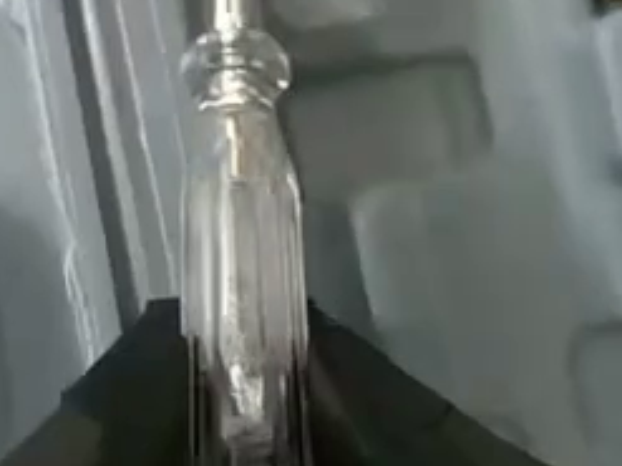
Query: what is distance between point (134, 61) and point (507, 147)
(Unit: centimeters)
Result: 5.8 cm
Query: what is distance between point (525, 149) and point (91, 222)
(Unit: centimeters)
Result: 6.7 cm
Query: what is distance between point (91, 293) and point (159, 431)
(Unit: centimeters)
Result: 5.7 cm
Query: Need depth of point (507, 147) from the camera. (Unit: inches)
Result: 5.2 in
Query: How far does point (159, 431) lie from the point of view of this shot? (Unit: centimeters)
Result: 6.9 cm
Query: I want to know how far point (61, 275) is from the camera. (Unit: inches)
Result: 4.9 in
